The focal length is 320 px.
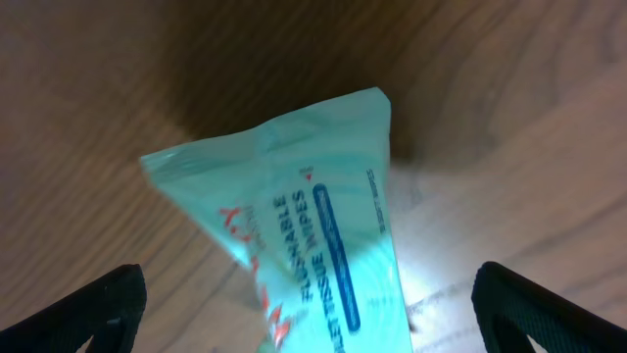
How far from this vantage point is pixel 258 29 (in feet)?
0.393

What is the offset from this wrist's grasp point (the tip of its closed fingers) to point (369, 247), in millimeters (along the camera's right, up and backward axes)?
(19, 12, -6)

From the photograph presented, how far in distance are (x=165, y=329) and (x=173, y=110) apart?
0.353ft

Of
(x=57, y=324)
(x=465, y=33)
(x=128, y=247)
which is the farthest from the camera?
(x=128, y=247)

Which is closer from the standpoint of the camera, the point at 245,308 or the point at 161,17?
the point at 161,17

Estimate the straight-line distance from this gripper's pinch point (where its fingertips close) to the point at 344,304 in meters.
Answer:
0.013

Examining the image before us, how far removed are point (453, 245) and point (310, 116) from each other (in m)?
0.086

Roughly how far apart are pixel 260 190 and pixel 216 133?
0.048 m

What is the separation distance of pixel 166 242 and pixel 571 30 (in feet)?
0.601

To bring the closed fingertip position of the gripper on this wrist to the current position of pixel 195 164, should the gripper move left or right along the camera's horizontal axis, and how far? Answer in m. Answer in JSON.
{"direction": "left", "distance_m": 0.036}

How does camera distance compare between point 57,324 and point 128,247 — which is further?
point 128,247

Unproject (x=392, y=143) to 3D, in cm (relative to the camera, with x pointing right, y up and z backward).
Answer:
(3.3, 1.3, -12.8)

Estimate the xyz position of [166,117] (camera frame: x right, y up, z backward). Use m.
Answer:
(-0.059, 0.024, -0.130)

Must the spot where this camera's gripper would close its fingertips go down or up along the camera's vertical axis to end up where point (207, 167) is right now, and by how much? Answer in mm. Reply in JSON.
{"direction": "up", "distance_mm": 37}

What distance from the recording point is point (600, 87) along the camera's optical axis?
4.67 inches

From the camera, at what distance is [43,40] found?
125mm

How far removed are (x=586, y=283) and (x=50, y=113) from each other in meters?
0.242

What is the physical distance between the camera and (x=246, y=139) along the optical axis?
4.09 inches

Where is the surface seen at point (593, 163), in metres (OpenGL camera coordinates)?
(0.113, 0.005, -0.126)

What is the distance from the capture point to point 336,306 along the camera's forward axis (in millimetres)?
98

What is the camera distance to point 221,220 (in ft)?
0.313

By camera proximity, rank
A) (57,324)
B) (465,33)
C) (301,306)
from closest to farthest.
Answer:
(57,324), (301,306), (465,33)

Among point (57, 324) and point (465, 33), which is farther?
point (465, 33)

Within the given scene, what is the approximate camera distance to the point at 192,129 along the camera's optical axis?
0.130m

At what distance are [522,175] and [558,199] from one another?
1.9 centimetres

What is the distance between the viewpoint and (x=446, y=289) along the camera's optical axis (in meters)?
0.143

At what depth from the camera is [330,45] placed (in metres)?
0.120
